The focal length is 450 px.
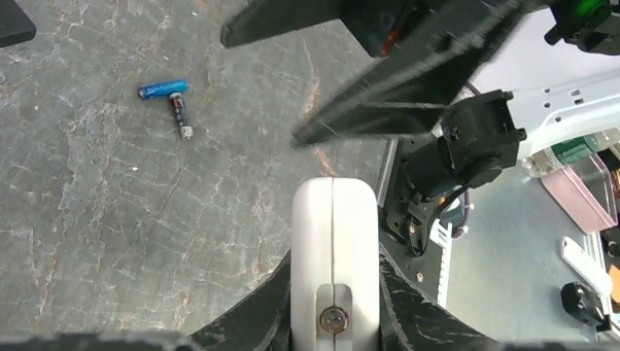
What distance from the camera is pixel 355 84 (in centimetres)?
20.2

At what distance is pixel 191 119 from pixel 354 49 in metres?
0.29

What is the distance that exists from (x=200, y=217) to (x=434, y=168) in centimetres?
27.4

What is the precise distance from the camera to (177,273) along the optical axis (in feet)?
1.11

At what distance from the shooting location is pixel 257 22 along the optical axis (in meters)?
0.24

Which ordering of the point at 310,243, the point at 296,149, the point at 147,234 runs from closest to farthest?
1. the point at 310,243
2. the point at 147,234
3. the point at 296,149

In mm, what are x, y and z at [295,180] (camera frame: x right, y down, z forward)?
(-14, 6, 447)

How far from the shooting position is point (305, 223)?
3.36 inches

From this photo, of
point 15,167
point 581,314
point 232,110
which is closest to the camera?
point 15,167

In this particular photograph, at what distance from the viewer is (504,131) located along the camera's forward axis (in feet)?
1.45

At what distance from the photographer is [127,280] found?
1.030 feet

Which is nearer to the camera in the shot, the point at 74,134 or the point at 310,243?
the point at 310,243

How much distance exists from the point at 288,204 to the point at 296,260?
34.4 centimetres

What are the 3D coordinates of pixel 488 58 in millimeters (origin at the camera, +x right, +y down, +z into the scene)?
(80, -53, 196)

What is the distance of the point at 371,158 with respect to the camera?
53.6 cm

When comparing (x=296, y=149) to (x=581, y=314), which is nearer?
(x=296, y=149)

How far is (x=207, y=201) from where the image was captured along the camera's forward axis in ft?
1.24

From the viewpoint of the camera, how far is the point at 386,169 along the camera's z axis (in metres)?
0.54

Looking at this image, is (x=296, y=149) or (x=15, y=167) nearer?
(x=15, y=167)

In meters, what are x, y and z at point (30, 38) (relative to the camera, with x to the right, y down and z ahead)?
(-0.205, -0.100, 0.345)

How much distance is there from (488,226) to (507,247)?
0.05 metres

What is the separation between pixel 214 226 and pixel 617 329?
717mm

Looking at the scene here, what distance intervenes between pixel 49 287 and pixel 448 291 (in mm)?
408
